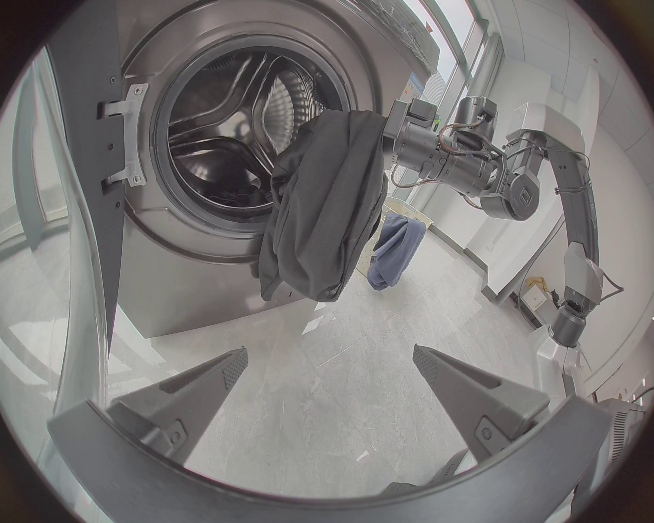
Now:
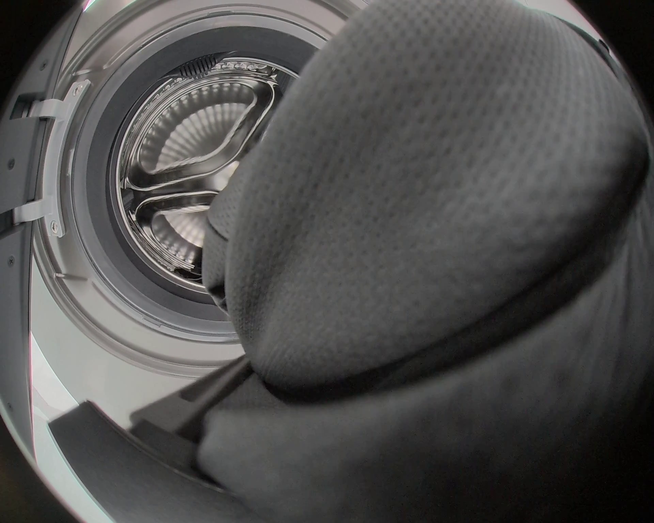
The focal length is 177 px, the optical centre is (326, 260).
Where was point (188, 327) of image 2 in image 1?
[229, 228]
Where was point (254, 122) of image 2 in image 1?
[251, 77]
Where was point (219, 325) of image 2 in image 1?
[247, 226]
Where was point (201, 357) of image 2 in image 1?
[233, 250]
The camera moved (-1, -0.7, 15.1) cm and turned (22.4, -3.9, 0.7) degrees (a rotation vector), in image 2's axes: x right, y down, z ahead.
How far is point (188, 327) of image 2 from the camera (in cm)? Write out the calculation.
In image 1: (229, 228)
Lens distortion: too large to triangulate
Estimated depth ~ 14.4 cm
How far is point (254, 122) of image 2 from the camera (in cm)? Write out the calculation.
In image 1: (251, 77)
Lens distortion: too large to triangulate
Estimated depth ~ 31.5 cm
